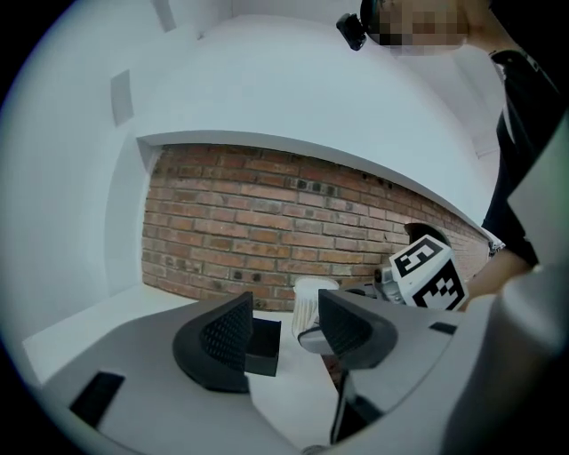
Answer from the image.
Prompt: The point at (206, 123) is how far from the camera in cm?
Response: around 36.8cm

Prompt: How far does the camera sit from the container near (308, 305) in cm?
Response: around 14.0cm

Prompt: Estimate the camera's range to the point at (250, 115). In cm, please.
Response: around 38.8cm

Prompt: Which one is deeper in the image, the point at (261, 203) or the point at (392, 253)?
Response: the point at (392, 253)

Prompt: What is the depth value of the point at (289, 148) in cm?
Response: around 48.0cm

Prompt: what's the real distance the point at (272, 102) to the container near (308, 305)
In cm, please.
Response: around 61.4cm

Prompt: What distance separates the point at (289, 148) from the point at (268, 266) in cm?
Response: around 47.5cm

Prompt: Please report the distance between the lens and the point at (272, 102). In cm, please.
Response: around 39.8cm

